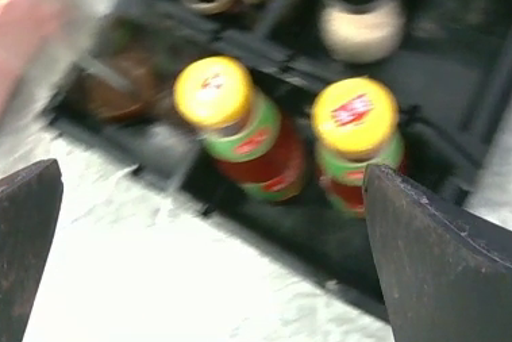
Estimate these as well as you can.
**The bottle near (x=251, y=141): nearer than 6.1 cm to the end effector's fingertips?
A: No
B: Yes**
A: No

